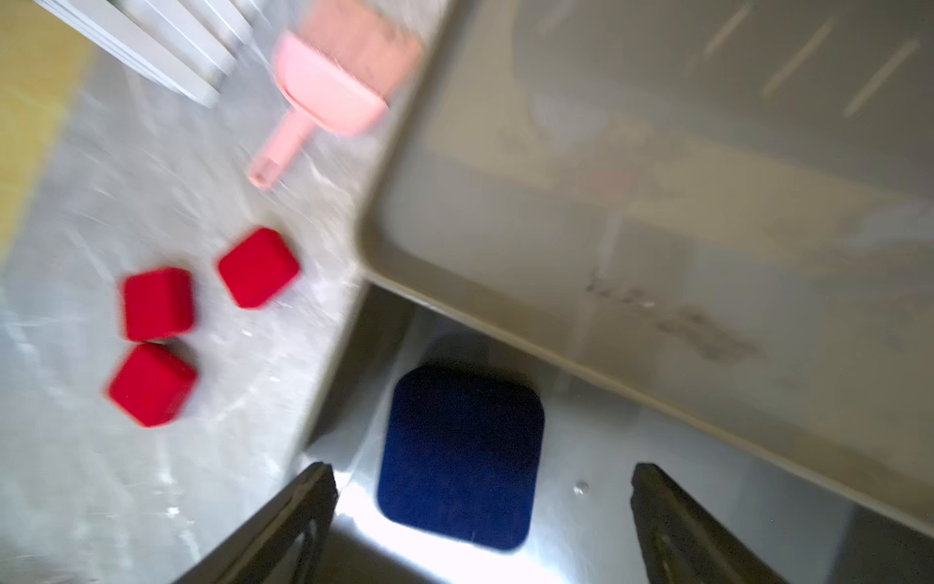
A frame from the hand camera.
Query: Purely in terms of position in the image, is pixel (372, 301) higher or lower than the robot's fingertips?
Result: higher
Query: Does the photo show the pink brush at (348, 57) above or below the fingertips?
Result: above
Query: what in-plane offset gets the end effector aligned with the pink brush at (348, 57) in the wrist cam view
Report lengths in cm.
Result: 12.7 to the left; 13.7 up
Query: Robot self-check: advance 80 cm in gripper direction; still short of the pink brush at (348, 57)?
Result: nope
